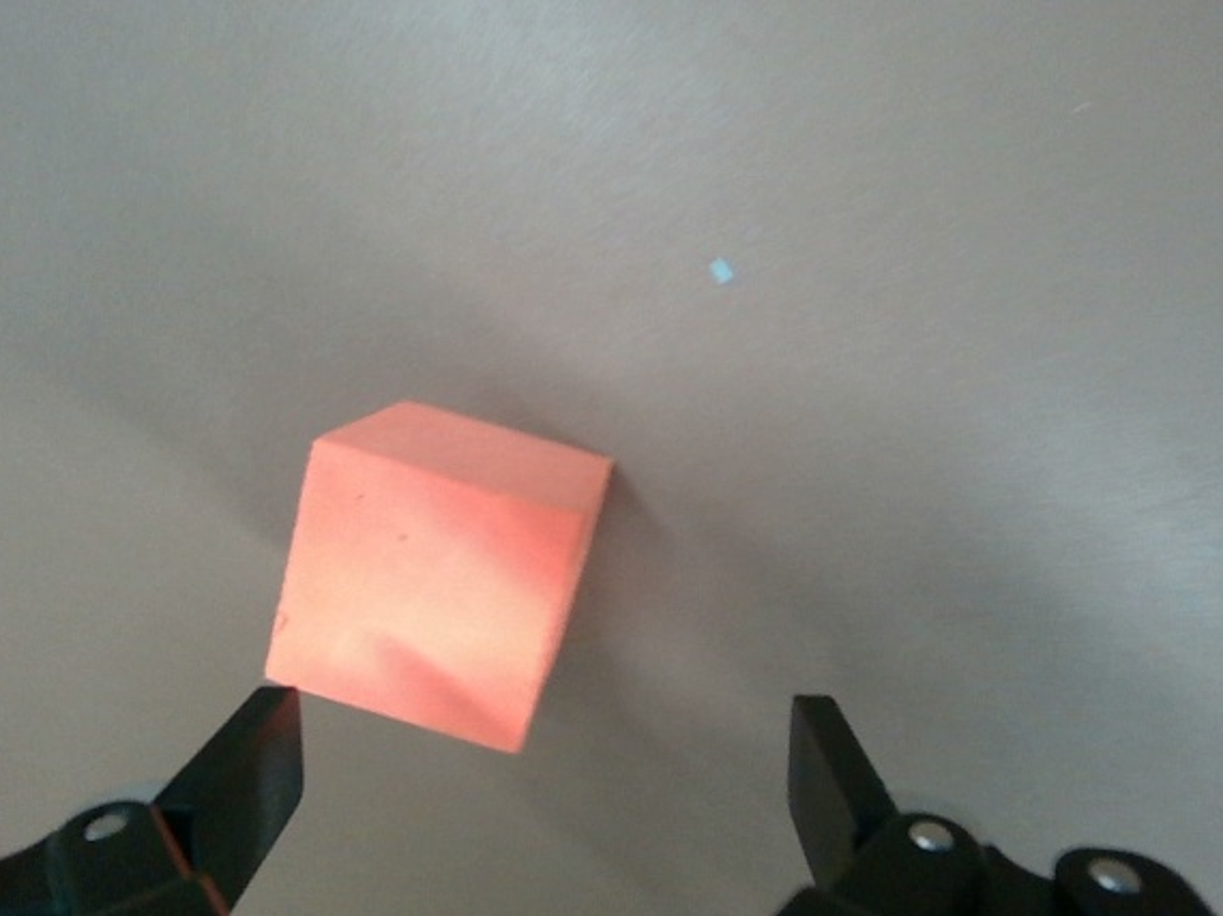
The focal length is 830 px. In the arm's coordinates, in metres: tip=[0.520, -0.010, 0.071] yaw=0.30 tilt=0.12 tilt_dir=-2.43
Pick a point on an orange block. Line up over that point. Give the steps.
Orange block: pixel (443, 539)
Going straight down, the gripper lands at: (593, 597)
Gap right in the image: about -0.026 m
Gap up in the image: about 0.033 m
Image right, in the arm's axes = (cos(yaw), sin(yaw)) = (cos(0.30), sin(0.30)) = (0.955, 0.296)
Image up, in the arm's axes = (-sin(yaw), cos(yaw)) = (-0.296, 0.955)
Move = gap right * image right + gap up * image up = -0.026 * (0.955, 0.296) + 0.033 * (-0.296, 0.955) = (-0.035, 0.024) m
Goal = tip + move = (0.520, -0.010) + (-0.035, 0.024) = (0.485, 0.014) m
Length of the move = sqrt((-0.035)^2 + 0.024^2) = 0.042 m
Lined up before the move (within 0.02 m)? 0.042 >= 0.02, so no
